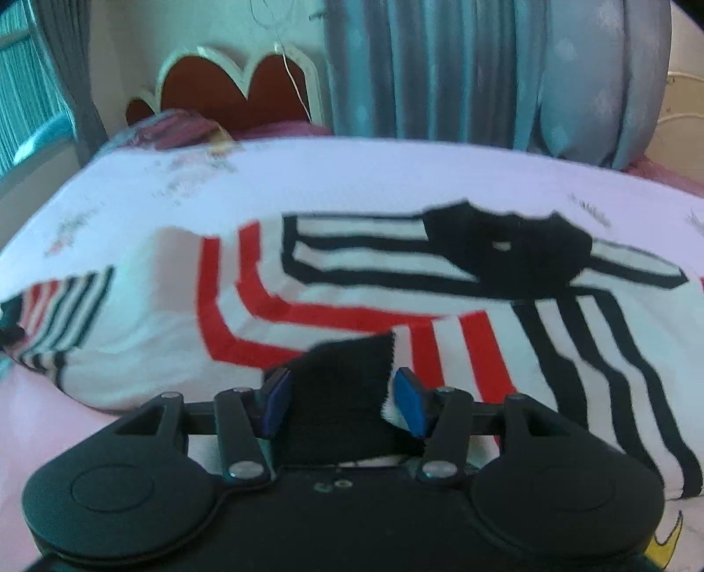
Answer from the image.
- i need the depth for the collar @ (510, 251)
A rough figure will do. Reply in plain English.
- The collar @ (510, 251) sits 9 in from the camera.
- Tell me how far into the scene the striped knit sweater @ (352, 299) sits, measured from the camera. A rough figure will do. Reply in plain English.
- Along the camera's viewing axis, the striped knit sweater @ (352, 299) is 9 in out.
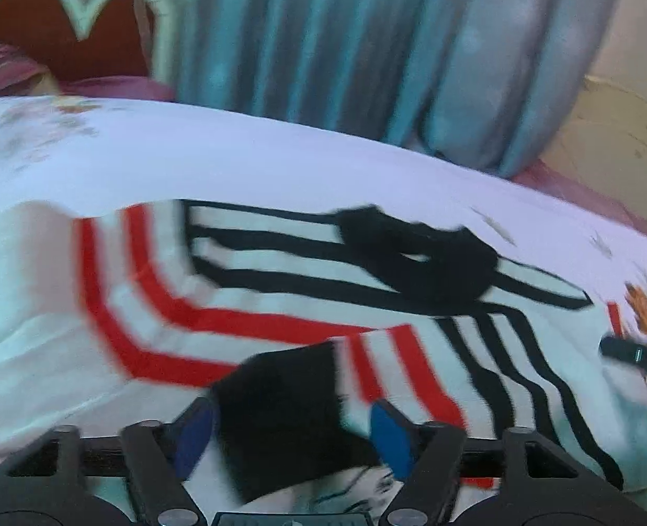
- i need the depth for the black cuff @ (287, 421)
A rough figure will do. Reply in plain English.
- The black cuff @ (287, 421) sits 7 in from the camera.
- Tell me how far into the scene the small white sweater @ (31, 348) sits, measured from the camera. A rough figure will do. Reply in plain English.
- Along the camera's viewing axis, the small white sweater @ (31, 348) is 6 in out.
